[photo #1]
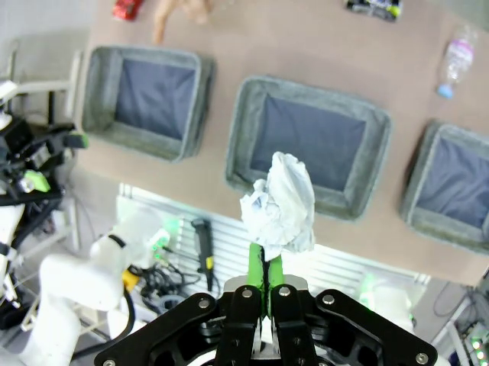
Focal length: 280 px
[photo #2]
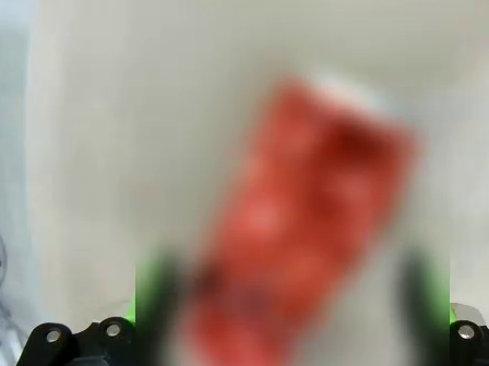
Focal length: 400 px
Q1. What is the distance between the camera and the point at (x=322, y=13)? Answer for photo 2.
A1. 14.7 centimetres.

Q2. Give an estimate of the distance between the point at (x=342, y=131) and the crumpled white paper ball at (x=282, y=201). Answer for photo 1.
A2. 44.4 centimetres.

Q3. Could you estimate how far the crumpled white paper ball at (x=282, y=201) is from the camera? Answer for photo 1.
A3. 13.9 centimetres.

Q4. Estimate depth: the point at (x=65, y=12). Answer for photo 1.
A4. 153.0 centimetres.

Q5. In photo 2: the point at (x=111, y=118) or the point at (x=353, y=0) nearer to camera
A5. The point at (x=353, y=0).

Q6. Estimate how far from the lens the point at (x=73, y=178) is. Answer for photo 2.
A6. 18.9 centimetres.

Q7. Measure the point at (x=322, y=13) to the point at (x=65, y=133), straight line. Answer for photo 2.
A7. 13.2 centimetres.

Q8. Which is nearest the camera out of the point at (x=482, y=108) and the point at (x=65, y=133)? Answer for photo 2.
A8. The point at (x=482, y=108).

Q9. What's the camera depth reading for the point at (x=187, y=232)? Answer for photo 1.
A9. 85.2 centimetres.

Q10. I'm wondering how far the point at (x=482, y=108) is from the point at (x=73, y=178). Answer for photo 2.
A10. 19.5 centimetres.

